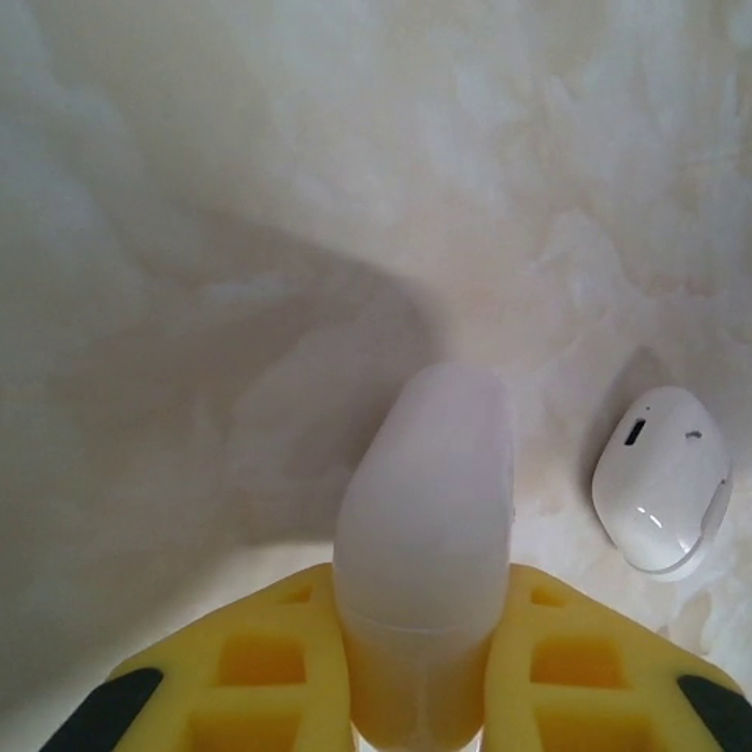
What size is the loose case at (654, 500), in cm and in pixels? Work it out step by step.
Actual size ≈ 4.5 cm
Edges: (624, 559), (704, 408)
Size in the image = sqrt((704 - 624)^2 + (559 - 408)^2) = 171 px
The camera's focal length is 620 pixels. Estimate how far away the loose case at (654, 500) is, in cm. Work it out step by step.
Depth = focal length * actual size / size in the image = 620 * 4.5 / 171 = 16.3 cm
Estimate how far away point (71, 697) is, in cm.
8.7
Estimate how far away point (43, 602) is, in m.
0.084
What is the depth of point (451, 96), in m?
0.123
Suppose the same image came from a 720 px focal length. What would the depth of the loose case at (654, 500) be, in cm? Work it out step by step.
Depth = focal length * actual size / size in the image = 720 * 4.5 / 171 = 18.9 cm
